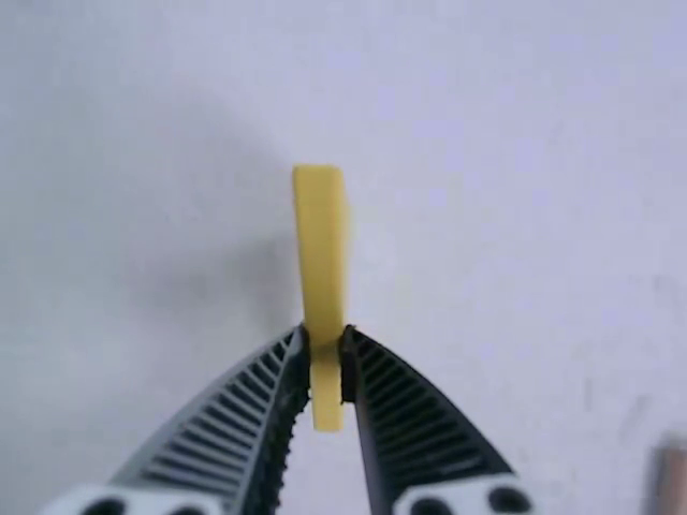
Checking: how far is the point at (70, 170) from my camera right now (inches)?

6.6 in

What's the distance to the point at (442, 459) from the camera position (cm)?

8.5 cm

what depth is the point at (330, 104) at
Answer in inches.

6.7 in

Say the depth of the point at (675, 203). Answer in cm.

17.5 cm

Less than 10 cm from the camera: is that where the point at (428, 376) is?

No

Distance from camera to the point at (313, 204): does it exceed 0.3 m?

No

